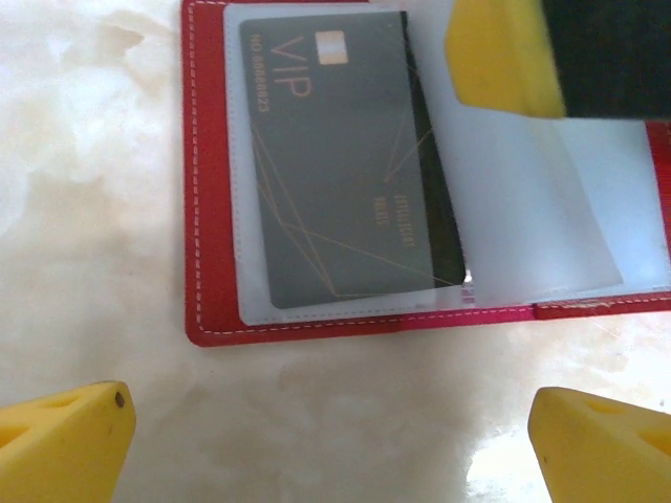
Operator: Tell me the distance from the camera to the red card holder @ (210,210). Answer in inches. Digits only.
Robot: 4.4
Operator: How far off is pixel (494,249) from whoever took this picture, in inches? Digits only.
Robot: 4.6
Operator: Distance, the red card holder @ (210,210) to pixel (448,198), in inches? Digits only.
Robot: 2.6
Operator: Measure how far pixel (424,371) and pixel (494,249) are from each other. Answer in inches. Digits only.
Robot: 1.6
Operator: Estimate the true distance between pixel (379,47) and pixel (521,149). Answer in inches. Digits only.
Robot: 2.1
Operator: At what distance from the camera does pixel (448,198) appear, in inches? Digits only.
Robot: 4.6
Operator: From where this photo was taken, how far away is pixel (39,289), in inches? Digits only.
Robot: 4.4
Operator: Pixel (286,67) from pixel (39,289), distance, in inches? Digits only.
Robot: 3.7
